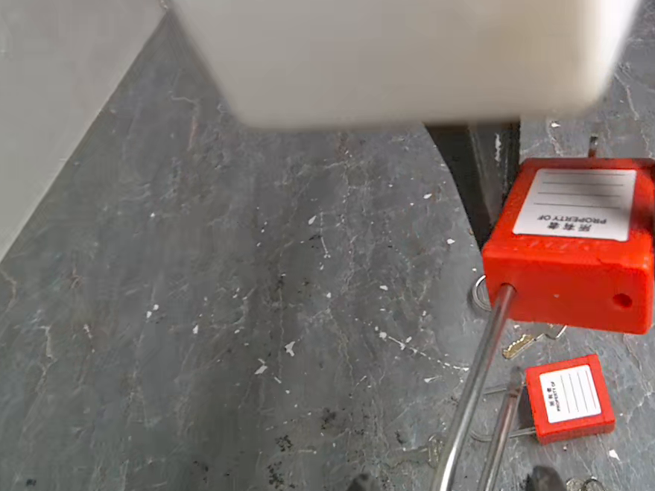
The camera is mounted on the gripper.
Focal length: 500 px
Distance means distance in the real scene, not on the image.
- point x=390, y=267 → point x=150, y=191 length: 0.292 m
- sensor-to-point x=193, y=78 distance: 0.670 m
- point x=157, y=35 to point x=393, y=469 dist: 0.668 m
- point x=150, y=191 z distance from camera: 0.572 m
- depth at point x=372, y=279: 0.397 m
- closer to camera (point x=157, y=35 vs point x=144, y=143): Point x=144, y=143
- point x=390, y=267 camera depth: 0.395 m
